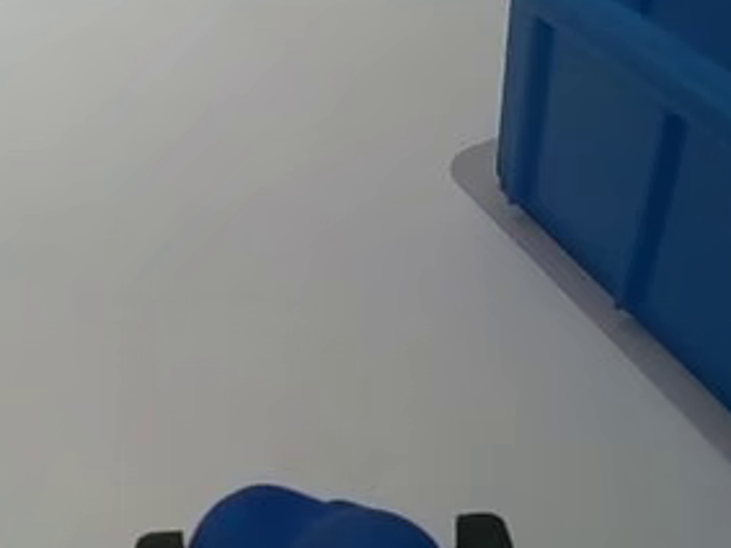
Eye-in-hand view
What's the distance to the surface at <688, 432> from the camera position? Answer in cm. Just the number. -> 22.0
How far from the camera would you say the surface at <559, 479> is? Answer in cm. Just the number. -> 20.8
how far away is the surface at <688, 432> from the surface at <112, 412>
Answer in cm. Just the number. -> 12.1
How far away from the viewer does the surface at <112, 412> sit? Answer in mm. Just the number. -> 213
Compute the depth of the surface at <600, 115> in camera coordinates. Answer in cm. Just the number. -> 22.7
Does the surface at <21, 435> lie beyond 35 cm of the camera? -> no
